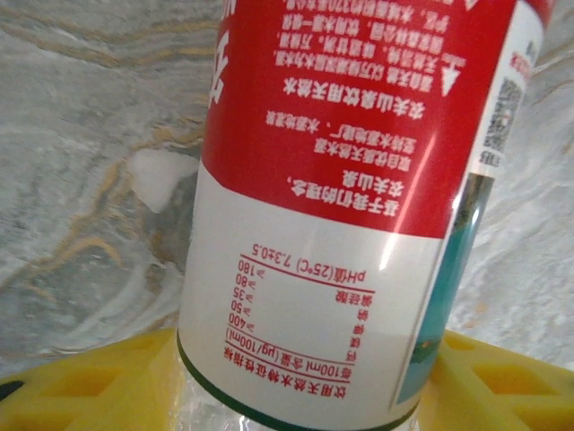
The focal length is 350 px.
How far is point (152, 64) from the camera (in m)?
0.103
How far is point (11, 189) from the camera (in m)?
0.104
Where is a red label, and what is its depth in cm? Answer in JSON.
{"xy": [347, 102], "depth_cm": 4.7}
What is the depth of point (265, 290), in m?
0.056
